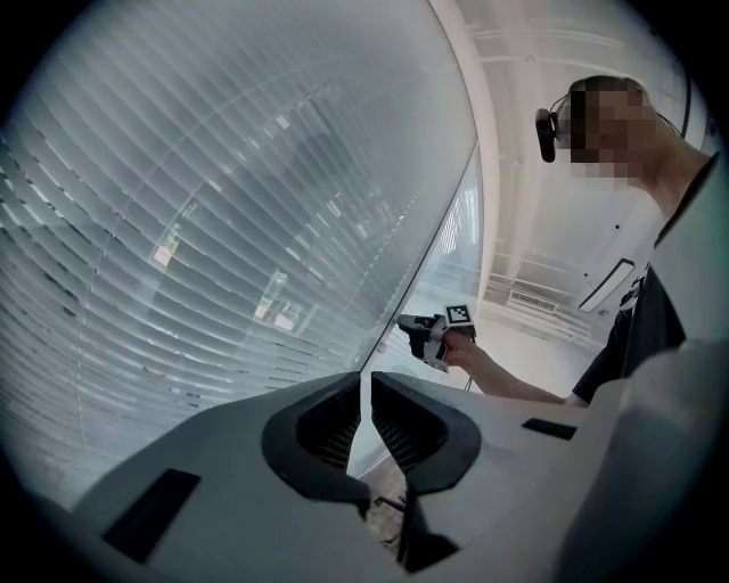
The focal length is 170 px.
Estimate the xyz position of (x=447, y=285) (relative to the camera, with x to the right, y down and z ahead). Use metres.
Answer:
(0.403, -0.021, 0.789)

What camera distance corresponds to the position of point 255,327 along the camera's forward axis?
22.0cm

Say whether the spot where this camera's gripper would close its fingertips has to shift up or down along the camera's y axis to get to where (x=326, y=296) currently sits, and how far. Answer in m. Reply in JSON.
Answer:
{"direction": "up", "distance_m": 0.041}

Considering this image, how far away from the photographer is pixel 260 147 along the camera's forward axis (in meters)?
0.152

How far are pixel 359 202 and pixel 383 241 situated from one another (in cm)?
10.5

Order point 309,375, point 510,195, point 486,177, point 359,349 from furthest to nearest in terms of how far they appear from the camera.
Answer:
point 510,195 → point 486,177 → point 359,349 → point 309,375

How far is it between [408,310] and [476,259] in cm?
116.0

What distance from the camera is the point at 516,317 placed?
245.0 centimetres

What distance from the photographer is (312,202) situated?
0.744ft

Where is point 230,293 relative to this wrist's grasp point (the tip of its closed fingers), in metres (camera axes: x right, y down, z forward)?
(-0.175, -0.049, 0.074)

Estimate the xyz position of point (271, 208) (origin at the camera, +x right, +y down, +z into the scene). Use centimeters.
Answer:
(-11.7, -10.2, 19.0)

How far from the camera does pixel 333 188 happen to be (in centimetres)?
24.1

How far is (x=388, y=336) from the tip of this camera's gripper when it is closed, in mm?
384

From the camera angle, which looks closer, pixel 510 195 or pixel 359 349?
pixel 359 349

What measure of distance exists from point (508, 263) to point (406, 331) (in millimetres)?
3142

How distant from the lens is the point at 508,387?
266mm

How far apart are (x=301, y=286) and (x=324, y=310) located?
0.220ft

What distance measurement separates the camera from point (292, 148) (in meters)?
0.178

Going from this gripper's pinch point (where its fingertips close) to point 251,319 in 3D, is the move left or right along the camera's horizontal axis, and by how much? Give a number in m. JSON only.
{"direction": "left", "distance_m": 0.165}

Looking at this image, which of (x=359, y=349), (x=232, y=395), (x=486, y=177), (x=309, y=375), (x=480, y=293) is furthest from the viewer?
(x=480, y=293)

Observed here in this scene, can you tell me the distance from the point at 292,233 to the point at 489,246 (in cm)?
237.0

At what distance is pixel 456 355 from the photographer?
1.120 feet

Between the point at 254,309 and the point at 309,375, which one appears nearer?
the point at 254,309

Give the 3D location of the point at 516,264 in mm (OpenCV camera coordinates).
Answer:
(2546, -417, 2308)

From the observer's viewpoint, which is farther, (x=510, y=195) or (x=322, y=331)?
(x=510, y=195)

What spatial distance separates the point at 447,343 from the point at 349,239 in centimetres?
31.1

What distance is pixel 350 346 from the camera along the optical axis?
383 mm
